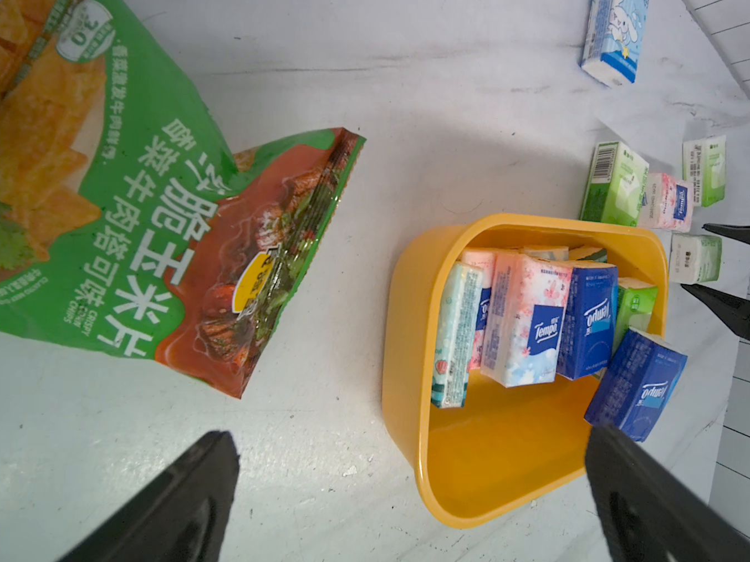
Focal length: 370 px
**Which direction, left or right, aligns the end effector with the bag located at (127,221)?**
left

**In the gripper's frame, where vertically is the bag located at (127,221) compared with the gripper's line of pointing (centimeters)?**
3.6cm up

**The box located at (401,369) within 6.7cm of the fingers' ends?**
no

